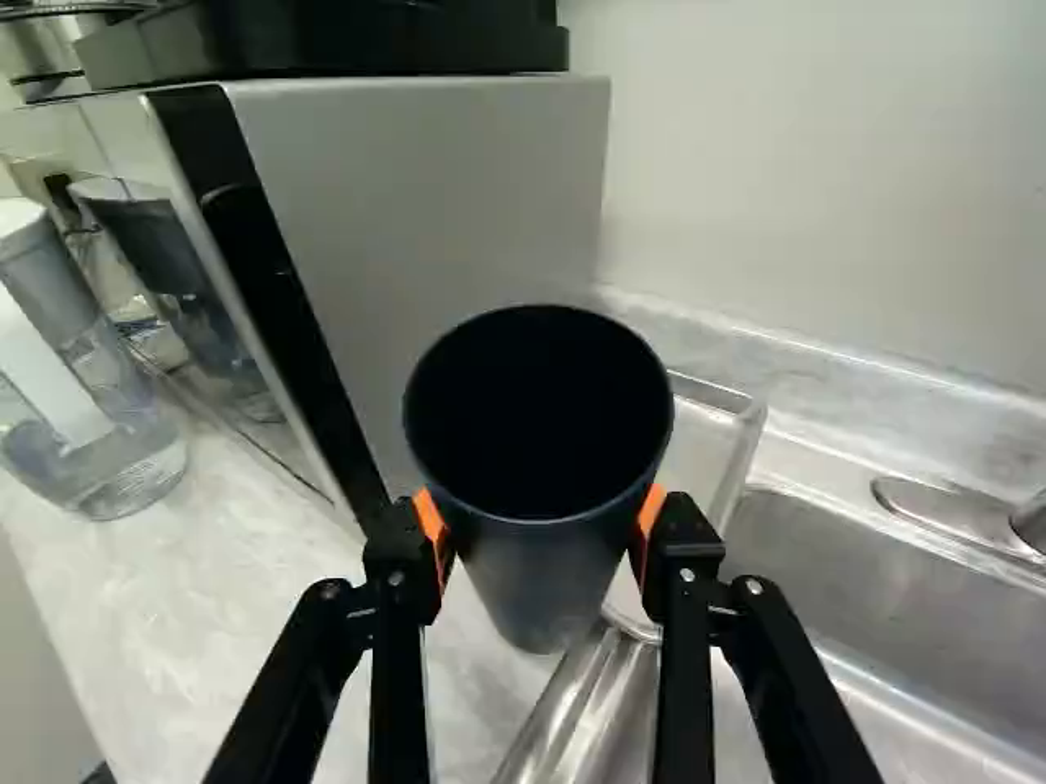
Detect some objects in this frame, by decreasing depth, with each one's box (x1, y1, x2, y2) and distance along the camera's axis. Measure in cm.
1. metal tray: [603, 371, 767, 644], 45.1 cm
2. stainless steel sink: [494, 438, 1046, 784], 36.6 cm
3. silver microwave: [0, 74, 610, 526], 19.5 cm

